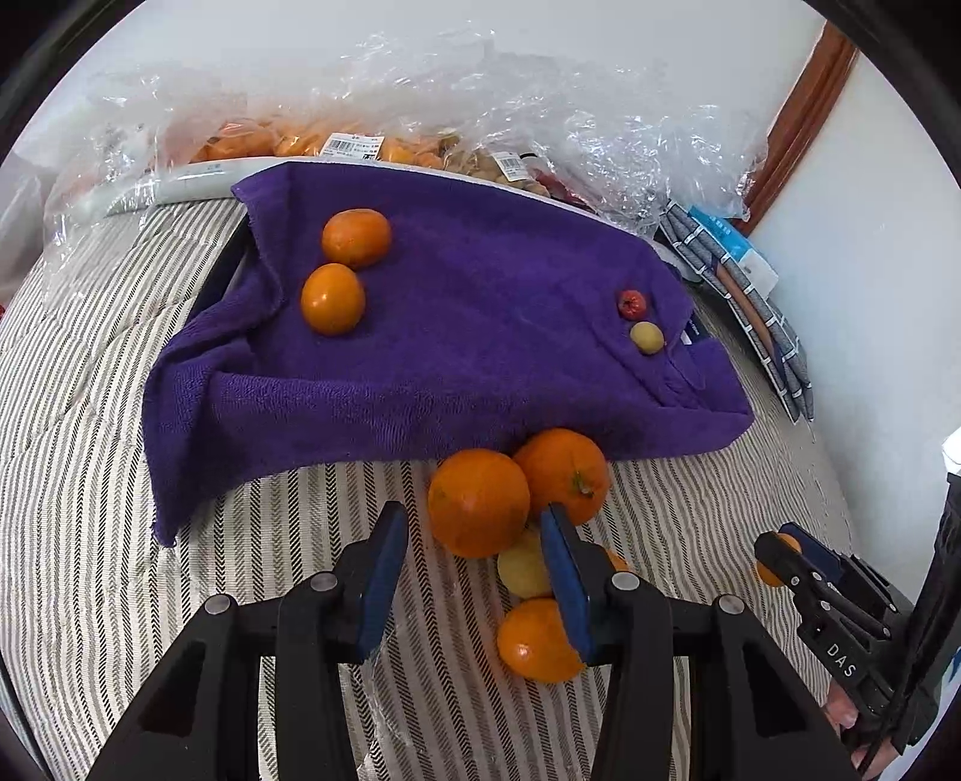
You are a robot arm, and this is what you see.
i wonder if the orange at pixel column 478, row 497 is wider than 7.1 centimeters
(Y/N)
N

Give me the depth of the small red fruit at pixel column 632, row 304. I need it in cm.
25.2 centimeters

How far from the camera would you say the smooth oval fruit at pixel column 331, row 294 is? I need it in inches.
6.0 inches

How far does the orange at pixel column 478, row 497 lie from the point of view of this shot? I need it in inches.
4.6 inches

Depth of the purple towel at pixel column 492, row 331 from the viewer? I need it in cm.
20.2 centimeters

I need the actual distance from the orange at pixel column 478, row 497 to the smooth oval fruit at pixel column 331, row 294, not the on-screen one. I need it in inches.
4.3 inches

